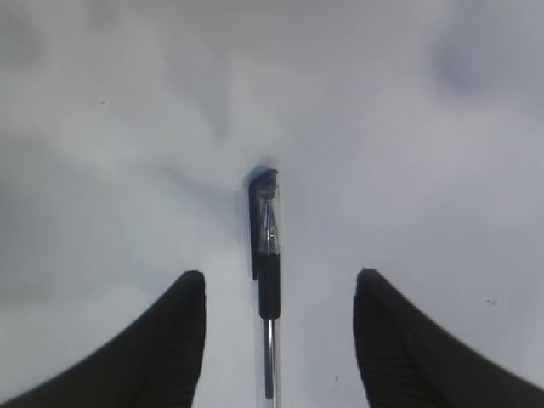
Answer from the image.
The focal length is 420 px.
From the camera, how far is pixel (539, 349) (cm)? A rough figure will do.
~21 centimetres
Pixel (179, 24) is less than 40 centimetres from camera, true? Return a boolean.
True
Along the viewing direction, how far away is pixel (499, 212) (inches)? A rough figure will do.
~8 inches
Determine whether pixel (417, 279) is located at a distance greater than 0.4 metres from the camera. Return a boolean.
False
